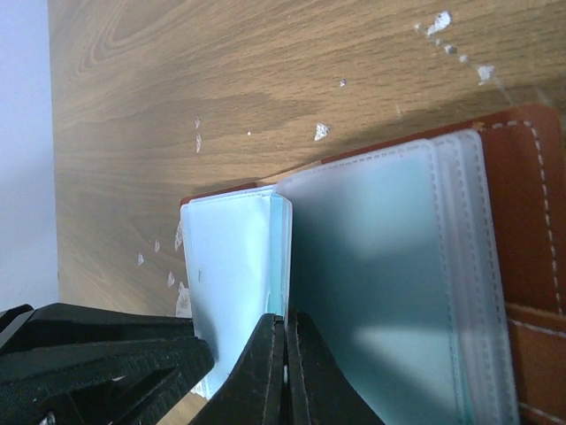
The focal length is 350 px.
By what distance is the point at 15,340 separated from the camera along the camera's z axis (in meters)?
0.14

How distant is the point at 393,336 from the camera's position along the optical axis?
0.08m

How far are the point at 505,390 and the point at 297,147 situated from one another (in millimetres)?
92

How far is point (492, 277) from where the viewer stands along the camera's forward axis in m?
0.06

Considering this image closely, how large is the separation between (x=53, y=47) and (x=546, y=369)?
58.7 centimetres

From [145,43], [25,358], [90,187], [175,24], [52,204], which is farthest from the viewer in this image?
[52,204]

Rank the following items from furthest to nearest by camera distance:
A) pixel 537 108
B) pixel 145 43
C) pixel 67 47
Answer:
pixel 67 47
pixel 145 43
pixel 537 108

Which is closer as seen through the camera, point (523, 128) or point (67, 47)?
point (523, 128)

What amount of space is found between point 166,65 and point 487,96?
0.18 m

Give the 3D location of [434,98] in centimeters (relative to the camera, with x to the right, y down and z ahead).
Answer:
(3.9, -3.0, 8.8)

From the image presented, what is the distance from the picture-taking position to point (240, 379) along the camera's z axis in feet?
0.20

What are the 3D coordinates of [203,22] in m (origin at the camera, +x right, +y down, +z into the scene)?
(-0.040, -0.095, 0.171)

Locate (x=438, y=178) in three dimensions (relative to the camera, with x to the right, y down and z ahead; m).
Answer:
(0.031, -0.007, 0.068)

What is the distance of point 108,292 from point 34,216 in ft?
1.00

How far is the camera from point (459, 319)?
0.215 ft

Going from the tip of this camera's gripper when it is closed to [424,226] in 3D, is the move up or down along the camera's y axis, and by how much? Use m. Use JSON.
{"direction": "up", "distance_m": 0.030}

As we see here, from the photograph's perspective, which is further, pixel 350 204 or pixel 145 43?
pixel 145 43

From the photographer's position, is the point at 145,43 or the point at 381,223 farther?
the point at 145,43

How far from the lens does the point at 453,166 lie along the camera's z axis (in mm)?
67

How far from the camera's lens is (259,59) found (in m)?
0.14

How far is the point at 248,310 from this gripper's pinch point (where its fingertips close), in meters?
0.03

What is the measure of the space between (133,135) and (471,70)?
0.23 metres

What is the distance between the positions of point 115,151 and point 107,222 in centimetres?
6.8

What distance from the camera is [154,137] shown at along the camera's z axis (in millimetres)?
222

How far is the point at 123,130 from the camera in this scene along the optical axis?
26.5cm

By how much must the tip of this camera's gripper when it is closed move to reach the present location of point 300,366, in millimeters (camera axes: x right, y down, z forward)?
(3, -3, -28)

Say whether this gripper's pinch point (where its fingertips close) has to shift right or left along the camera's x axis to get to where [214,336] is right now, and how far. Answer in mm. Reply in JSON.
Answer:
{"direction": "left", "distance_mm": 31}
